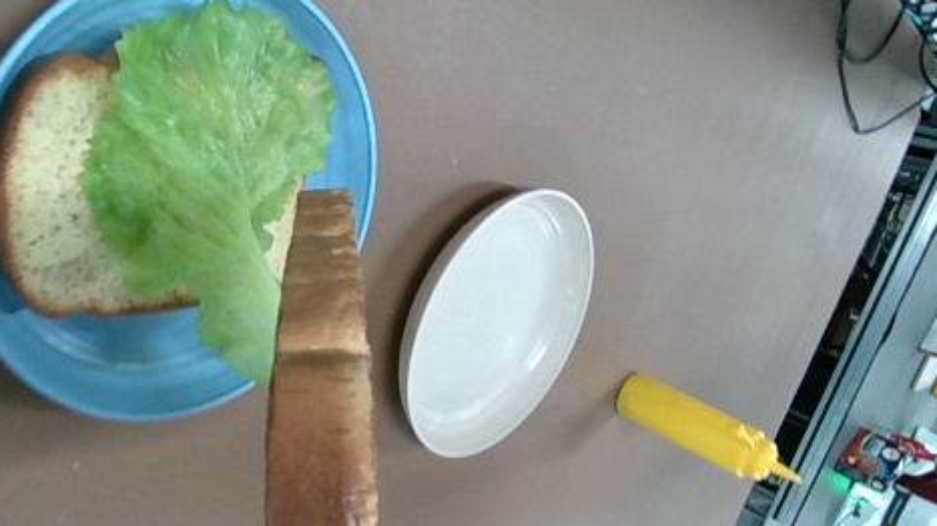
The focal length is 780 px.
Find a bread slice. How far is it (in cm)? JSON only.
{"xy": [49, 241], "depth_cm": 30.1}
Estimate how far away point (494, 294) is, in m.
0.57
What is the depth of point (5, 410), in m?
0.34
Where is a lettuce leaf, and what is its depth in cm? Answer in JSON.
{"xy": [217, 119], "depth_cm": 28.9}
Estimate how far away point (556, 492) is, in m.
0.81
